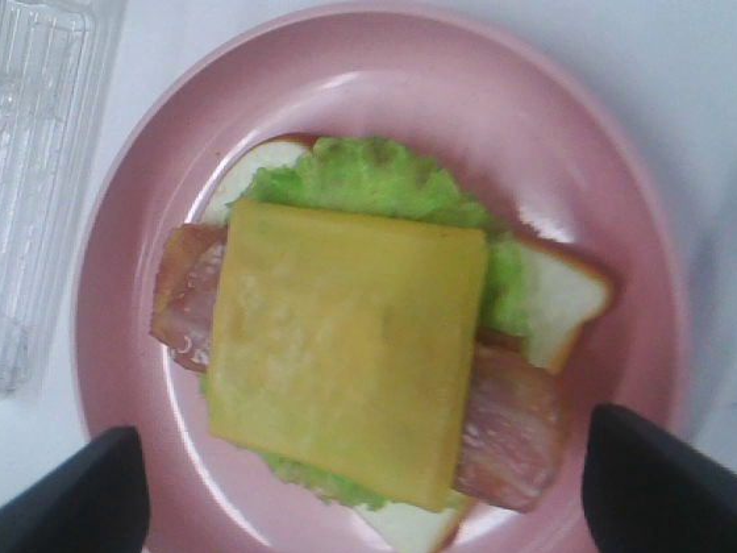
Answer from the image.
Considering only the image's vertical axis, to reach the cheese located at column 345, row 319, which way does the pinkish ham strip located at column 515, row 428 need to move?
up
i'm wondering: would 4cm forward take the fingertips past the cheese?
Nope
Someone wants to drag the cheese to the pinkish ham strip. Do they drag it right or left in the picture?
right
